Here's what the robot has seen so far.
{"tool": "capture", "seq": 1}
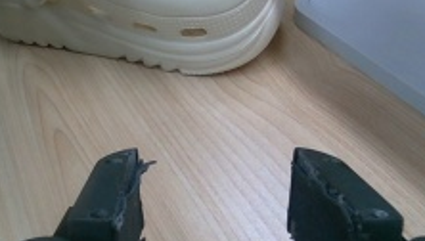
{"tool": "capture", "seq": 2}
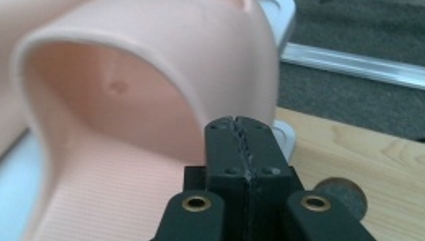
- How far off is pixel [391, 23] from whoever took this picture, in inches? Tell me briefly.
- The depth is 51.3 inches.
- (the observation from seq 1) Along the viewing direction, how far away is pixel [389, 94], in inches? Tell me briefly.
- Maybe 10.1 inches.
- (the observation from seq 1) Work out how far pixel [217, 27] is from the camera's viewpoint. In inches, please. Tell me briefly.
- Its depth is about 10.3 inches.
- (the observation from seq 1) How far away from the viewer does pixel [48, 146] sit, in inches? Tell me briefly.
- Roughly 10.5 inches.
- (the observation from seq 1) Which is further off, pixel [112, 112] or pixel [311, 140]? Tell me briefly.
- My answer is pixel [112, 112].
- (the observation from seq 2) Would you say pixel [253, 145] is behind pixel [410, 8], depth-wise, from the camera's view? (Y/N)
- N
